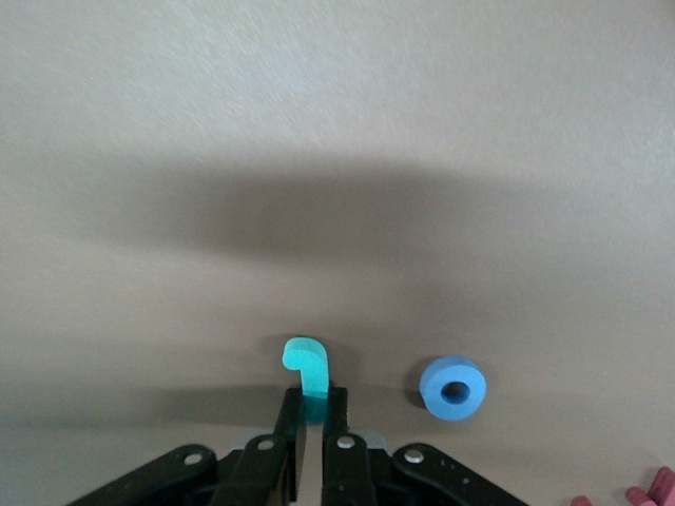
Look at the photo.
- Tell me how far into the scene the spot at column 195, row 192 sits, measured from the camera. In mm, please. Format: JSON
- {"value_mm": 135}
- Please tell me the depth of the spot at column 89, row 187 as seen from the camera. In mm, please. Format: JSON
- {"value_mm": 132}
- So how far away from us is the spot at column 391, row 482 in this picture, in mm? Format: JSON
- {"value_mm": 108}
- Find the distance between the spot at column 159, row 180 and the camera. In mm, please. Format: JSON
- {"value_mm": 133}
